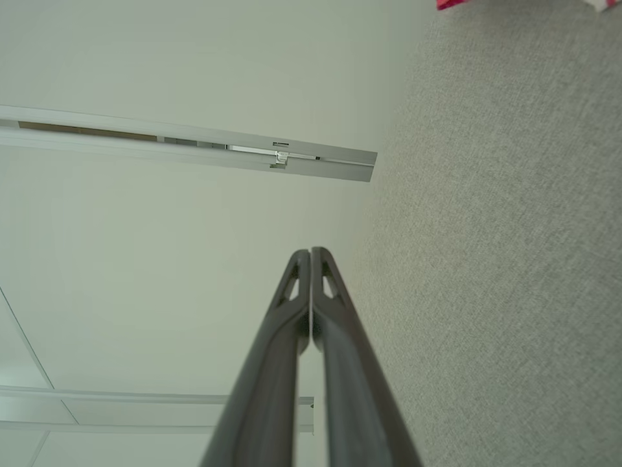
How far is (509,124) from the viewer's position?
19.0cm

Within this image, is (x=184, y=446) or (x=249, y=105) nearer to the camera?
(x=249, y=105)

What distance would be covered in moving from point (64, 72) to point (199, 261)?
20.32 inches

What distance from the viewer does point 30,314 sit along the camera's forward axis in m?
0.935

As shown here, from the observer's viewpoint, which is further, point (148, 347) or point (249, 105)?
point (148, 347)

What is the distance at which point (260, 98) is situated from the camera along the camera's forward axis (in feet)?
2.136

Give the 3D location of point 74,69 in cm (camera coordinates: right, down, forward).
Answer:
(-46.0, -32.1, 58.9)

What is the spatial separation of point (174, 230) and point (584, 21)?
0.825m

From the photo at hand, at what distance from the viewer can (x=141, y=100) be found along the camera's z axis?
633 millimetres

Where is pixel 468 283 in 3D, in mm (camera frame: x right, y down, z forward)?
(102, 33, 211)

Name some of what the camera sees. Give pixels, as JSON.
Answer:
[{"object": "garment", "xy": [449, 0]}]

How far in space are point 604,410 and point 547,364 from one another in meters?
0.028

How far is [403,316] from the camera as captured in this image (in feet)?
0.943

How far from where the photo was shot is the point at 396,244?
31.7cm

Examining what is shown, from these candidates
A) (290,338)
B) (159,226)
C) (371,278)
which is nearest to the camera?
(290,338)

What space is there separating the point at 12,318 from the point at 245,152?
93.3 cm

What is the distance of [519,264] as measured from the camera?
0.174m

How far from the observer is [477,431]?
19.5cm
